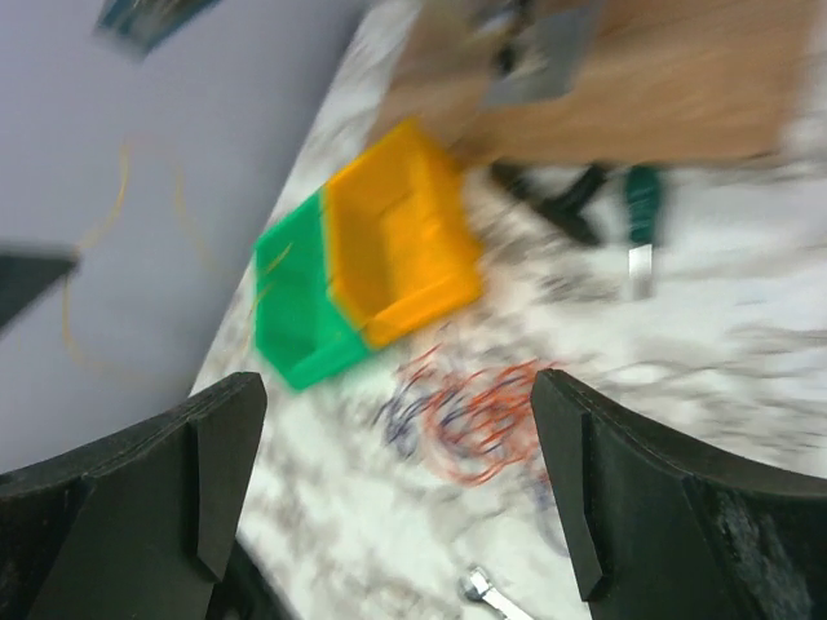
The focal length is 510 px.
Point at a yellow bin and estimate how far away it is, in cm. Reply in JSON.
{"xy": [403, 251], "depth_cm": 53.3}
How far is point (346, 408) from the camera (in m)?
0.523
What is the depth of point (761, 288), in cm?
31.3
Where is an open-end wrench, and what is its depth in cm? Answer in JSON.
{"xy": [478, 588], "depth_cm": 37.1}
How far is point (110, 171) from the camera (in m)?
0.664
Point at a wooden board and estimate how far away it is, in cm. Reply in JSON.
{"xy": [688, 80], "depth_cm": 37.3}
